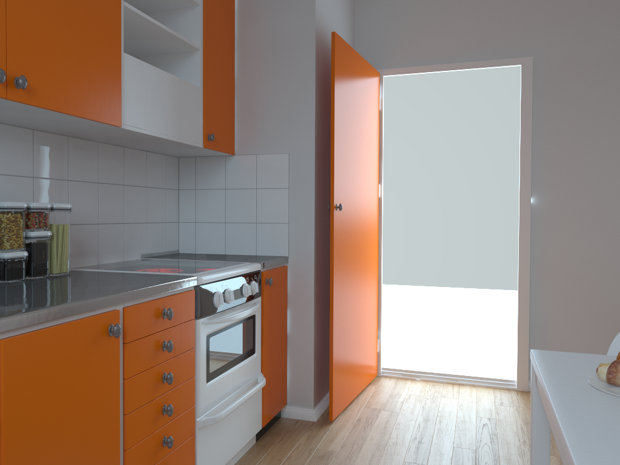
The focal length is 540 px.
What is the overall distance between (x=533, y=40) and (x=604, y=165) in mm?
871

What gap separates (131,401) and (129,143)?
4.30 feet

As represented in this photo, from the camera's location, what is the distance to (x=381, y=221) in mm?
3592

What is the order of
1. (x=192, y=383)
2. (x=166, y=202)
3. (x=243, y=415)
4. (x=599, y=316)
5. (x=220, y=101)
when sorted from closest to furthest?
1. (x=192, y=383)
2. (x=243, y=415)
3. (x=220, y=101)
4. (x=166, y=202)
5. (x=599, y=316)

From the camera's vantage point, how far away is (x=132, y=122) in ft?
6.88

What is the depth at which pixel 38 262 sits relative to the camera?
1836mm

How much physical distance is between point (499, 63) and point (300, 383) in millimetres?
2277

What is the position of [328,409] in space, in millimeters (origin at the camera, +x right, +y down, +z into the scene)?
(193, 1022, 2995)

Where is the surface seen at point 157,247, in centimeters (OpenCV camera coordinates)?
(-73, 11, 289)

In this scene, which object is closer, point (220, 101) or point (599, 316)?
point (220, 101)

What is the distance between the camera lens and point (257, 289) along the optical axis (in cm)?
238

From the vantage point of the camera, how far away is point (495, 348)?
878 cm

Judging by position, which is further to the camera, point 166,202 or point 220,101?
point 166,202

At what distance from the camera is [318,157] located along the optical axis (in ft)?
9.41

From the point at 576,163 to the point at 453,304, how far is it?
33.8ft

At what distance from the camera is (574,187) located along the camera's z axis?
3237 millimetres

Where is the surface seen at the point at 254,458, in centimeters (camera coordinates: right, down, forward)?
(-18, 103, 240)

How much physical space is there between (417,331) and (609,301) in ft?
23.1

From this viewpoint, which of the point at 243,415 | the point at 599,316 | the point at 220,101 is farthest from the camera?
the point at 599,316

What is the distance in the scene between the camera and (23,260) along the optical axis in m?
1.77

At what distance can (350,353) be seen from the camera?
305 cm

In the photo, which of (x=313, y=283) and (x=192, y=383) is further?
(x=313, y=283)

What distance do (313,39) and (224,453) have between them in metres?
2.03
